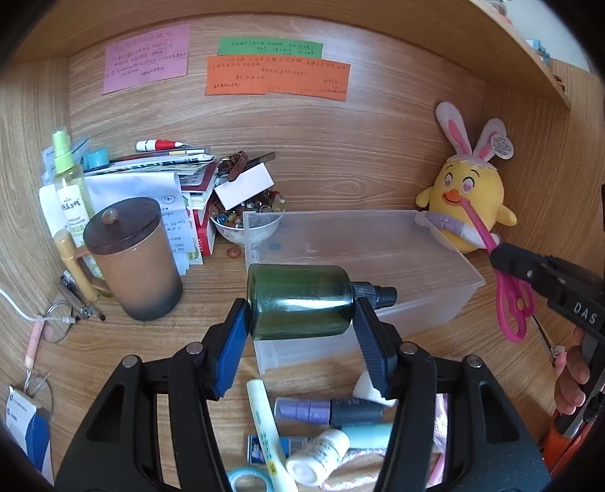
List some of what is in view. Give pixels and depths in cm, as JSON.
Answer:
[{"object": "dark green bottle", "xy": [301, 301], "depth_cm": 10.9}]

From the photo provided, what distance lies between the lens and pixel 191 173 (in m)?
0.206

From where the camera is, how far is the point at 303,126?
0.321 meters

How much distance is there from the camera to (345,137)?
1.124 ft

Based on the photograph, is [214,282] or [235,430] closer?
[235,430]

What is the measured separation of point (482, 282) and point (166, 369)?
0.293 meters

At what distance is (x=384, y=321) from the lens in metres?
0.180

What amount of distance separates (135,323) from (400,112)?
0.496 m

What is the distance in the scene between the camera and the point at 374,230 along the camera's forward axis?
0.323 meters

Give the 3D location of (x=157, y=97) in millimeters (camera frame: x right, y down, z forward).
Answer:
(-210, -214, 238)

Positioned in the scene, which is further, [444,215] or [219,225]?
[444,215]

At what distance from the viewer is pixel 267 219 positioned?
27.6cm

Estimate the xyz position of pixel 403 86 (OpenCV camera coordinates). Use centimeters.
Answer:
(16.8, -26.6, 29.5)

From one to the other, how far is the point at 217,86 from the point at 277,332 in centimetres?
32.2

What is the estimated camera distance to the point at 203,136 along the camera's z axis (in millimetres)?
297

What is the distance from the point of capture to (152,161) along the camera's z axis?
8.40 inches

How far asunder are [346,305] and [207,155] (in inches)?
8.36

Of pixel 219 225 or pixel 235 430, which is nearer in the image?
pixel 235 430
